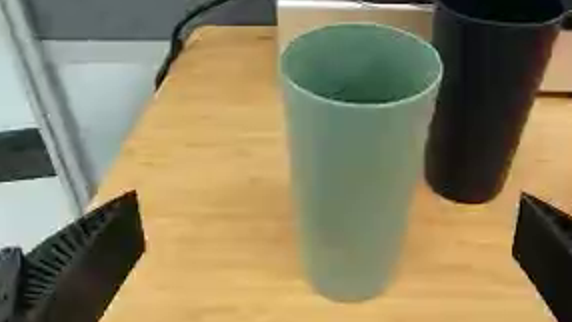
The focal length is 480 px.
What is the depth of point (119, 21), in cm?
73.3
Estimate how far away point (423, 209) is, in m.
0.394
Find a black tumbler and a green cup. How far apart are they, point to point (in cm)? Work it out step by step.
Black tumbler: at (497, 27), depth: about 29.7 cm
Green cup: at (359, 81), depth: about 31.0 cm
Offset across the image: about 9.2 cm
Depth offset = 31.0 - 29.7 = 1.3 cm
Straight-line distance = sqrt(offset across the image^2 + depth offset^2) = sqrt(9.2^2 + 1.3^2) = 9.3 cm
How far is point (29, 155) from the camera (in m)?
1.484
